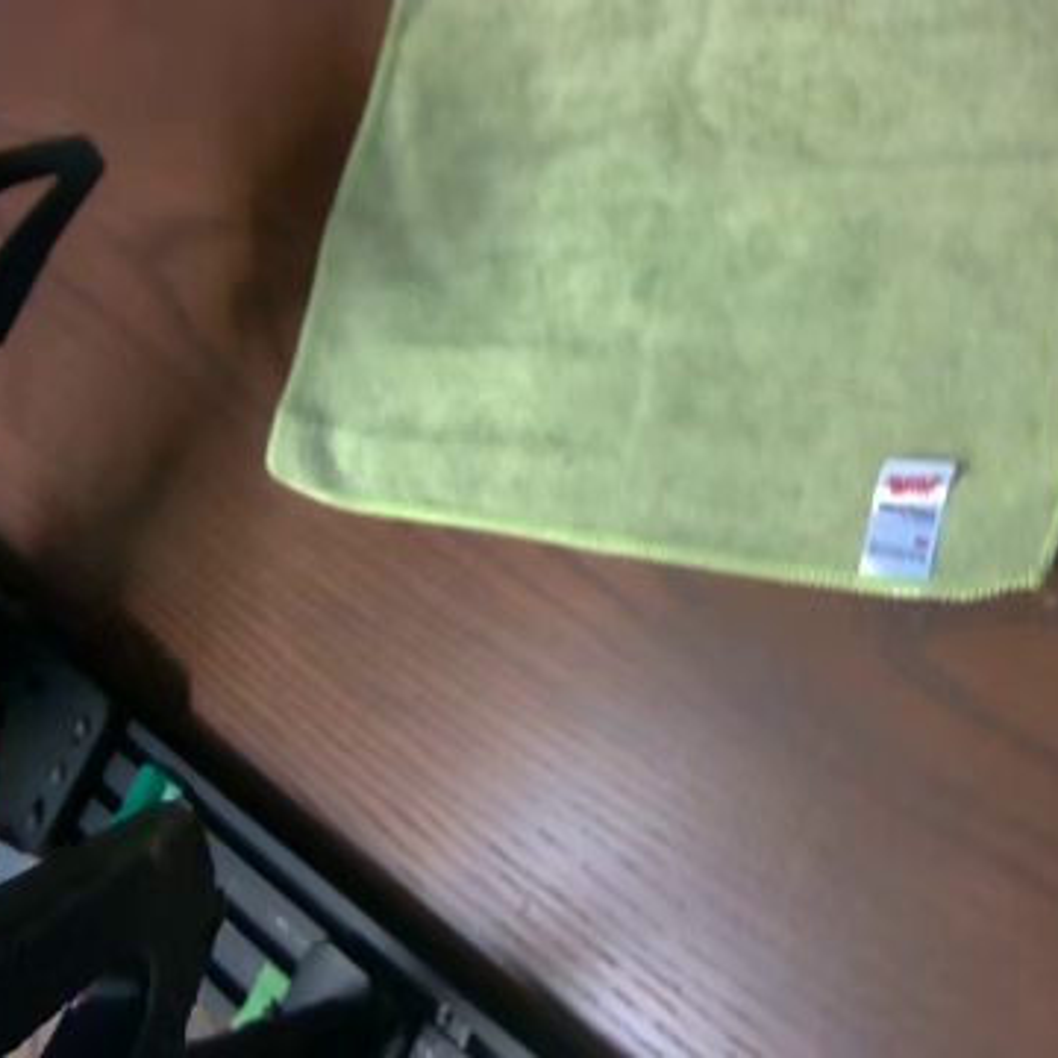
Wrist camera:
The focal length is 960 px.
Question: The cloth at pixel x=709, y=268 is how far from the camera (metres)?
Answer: 0.342

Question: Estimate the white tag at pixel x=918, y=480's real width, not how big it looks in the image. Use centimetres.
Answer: 2.1

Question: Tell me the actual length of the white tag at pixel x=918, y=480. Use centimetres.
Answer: 3.8

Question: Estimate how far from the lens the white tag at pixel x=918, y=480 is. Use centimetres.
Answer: 29.7

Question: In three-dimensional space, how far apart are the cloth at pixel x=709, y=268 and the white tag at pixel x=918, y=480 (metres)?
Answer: 0.110

